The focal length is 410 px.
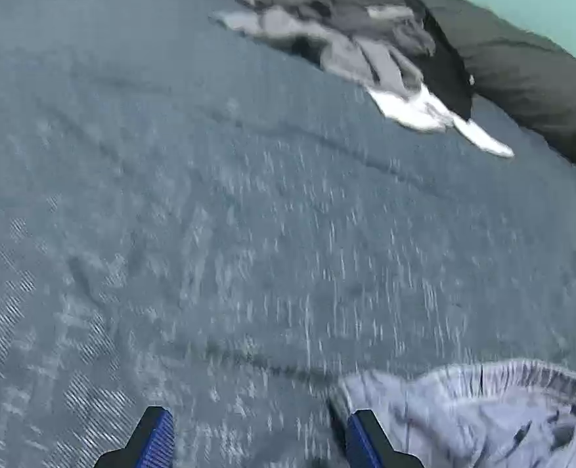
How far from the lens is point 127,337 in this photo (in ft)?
0.46

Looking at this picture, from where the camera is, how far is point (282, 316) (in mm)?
177

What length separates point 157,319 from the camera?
15.1 cm

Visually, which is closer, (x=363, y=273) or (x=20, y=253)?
(x=20, y=253)

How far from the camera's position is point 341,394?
159 millimetres

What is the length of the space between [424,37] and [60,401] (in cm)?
70.3

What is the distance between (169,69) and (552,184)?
2.123 ft

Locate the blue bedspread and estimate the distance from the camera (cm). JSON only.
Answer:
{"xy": [126, 203], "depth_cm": 18.6}

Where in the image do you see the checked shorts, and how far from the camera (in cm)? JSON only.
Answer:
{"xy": [540, 452], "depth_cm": 15.6}

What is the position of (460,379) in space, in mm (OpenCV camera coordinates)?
(88, 69, 179)

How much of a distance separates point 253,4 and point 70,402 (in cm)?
70.1

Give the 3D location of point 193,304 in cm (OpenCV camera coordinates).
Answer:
(-3.9, 2.9, 16.2)

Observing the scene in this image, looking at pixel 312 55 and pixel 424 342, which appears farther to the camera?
pixel 312 55

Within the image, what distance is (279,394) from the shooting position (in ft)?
0.49

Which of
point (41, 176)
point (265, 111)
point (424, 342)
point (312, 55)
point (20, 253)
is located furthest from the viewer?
point (312, 55)

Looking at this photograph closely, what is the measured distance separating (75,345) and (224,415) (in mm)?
62

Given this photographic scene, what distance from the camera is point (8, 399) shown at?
0.344 feet

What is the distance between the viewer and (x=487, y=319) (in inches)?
9.49

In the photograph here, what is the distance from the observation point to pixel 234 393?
0.472 feet
